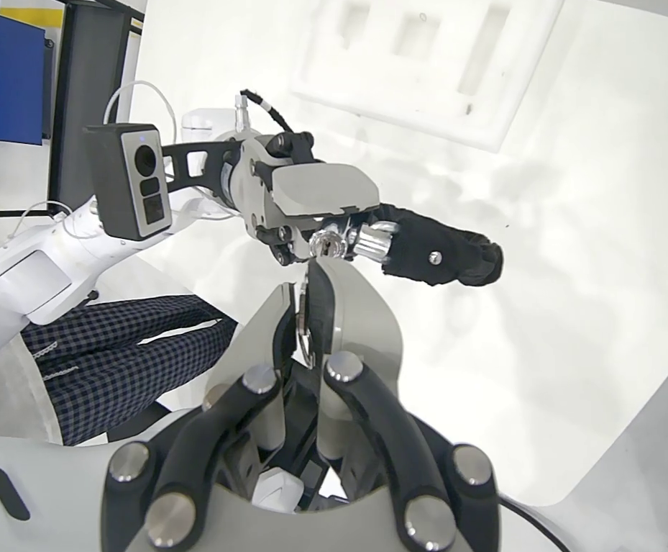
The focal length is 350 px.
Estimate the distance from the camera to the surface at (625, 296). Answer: It's roughly 40.3cm from the lens.
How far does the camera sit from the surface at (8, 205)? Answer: That's 218.6cm.
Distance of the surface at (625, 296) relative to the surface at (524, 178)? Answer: My estimate is 18.1cm.
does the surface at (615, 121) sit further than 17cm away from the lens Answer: Yes
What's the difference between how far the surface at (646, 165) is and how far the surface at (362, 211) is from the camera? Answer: Close to 18.5cm.
